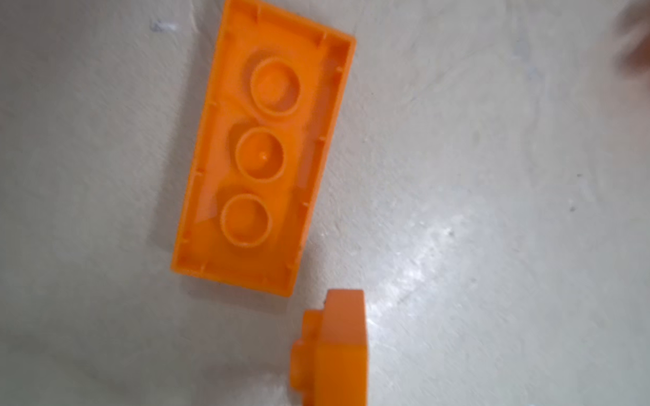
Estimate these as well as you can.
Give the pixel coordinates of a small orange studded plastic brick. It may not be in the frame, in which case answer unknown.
338,369

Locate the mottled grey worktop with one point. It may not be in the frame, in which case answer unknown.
493,260

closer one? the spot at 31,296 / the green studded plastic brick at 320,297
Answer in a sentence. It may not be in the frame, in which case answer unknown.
unknown

